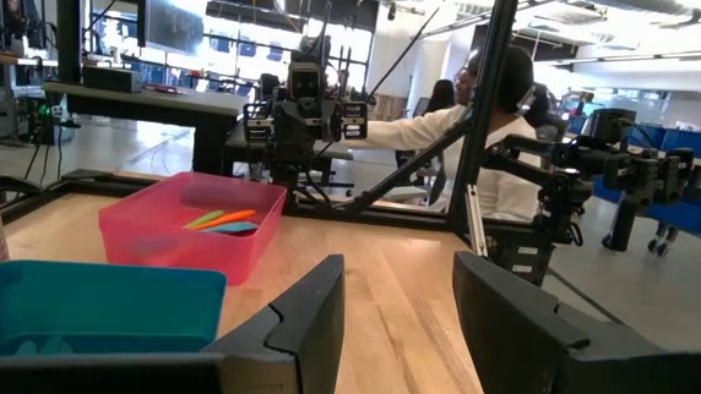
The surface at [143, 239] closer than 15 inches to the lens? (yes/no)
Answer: no
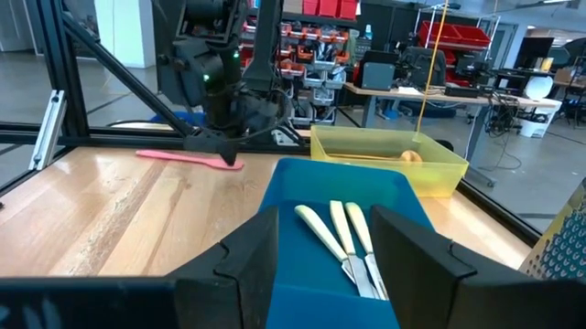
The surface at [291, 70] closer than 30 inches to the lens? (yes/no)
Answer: no
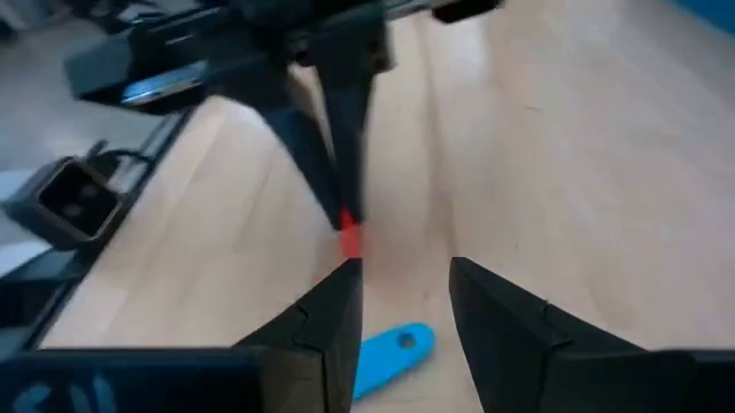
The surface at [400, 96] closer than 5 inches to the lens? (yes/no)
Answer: no
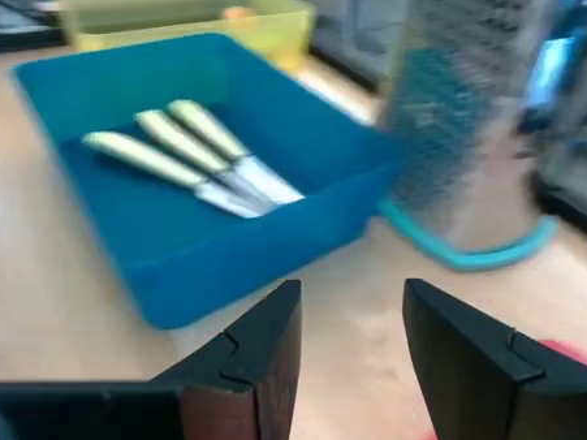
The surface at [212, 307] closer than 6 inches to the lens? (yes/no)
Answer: no
